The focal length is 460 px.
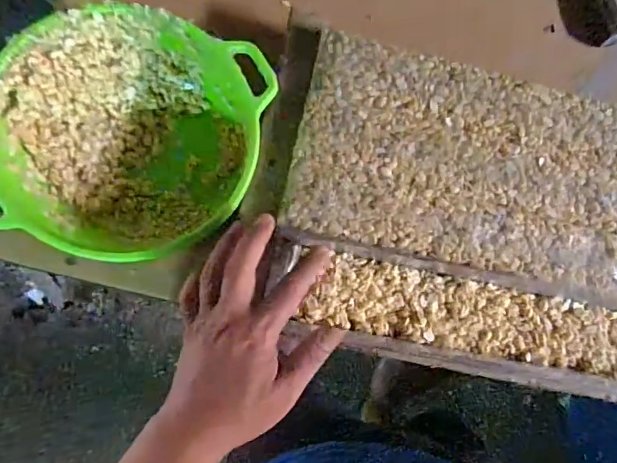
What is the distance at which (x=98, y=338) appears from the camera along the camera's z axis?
135.2cm

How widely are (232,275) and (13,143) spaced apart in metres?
0.223

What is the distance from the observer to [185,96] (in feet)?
1.604

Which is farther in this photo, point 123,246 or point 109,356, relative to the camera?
point 109,356

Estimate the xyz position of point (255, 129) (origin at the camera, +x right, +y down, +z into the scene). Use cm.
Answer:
(-4.2, -8.7, 40.8)

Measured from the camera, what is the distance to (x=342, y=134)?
41.6 cm

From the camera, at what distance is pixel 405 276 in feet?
1.306

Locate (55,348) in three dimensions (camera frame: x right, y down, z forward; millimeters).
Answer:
(-671, 318, 1359)

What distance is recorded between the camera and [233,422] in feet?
1.060

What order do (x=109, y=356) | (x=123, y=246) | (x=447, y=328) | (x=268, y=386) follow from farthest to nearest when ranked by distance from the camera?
(x=109, y=356), (x=123, y=246), (x=447, y=328), (x=268, y=386)

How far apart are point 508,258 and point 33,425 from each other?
1.401 meters

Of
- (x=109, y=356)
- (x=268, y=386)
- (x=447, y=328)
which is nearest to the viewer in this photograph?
(x=268, y=386)

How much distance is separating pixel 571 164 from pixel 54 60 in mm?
464

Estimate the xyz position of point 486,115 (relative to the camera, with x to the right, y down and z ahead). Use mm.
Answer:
(169, -110, 419)

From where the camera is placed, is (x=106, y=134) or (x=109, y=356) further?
(x=109, y=356)

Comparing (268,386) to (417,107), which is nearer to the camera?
(268,386)

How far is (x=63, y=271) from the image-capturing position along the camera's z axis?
19.66 inches

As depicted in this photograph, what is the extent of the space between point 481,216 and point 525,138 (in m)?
0.089

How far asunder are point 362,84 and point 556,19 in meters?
0.287

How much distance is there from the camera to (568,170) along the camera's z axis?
411 mm

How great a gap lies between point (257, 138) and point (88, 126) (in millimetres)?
164

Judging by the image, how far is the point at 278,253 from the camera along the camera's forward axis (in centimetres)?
39.8

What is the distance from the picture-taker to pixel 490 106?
16.50 inches
